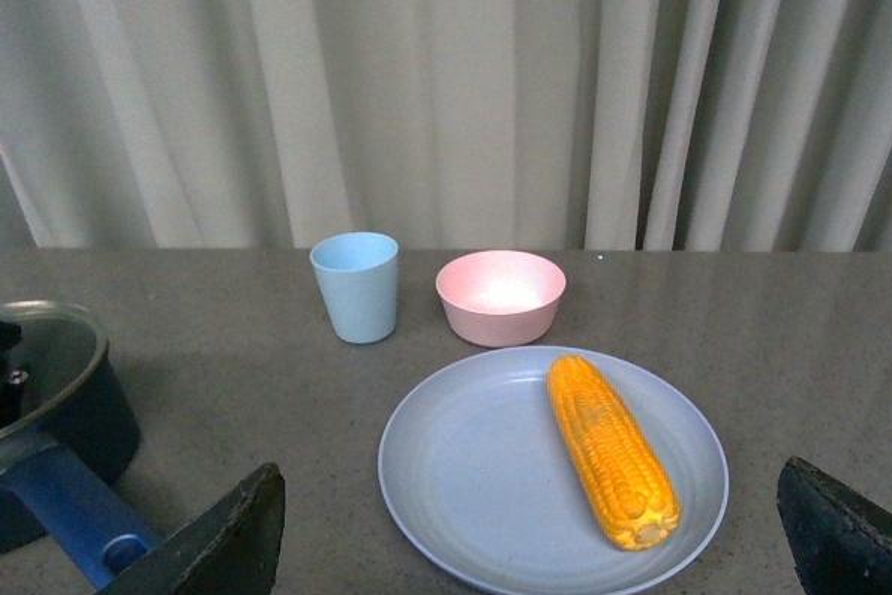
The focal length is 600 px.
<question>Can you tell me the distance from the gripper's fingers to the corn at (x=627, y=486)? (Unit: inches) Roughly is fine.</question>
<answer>10 in</answer>
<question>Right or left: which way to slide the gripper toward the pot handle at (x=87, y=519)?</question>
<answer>left</answer>
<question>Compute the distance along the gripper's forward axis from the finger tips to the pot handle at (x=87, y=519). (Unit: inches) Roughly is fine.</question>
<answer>5 in</answer>
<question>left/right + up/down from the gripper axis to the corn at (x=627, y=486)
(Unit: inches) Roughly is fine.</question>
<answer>right 3 in; down 7 in</answer>
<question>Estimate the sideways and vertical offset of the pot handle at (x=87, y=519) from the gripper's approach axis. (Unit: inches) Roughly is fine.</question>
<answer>left 8 in; down 6 in</answer>
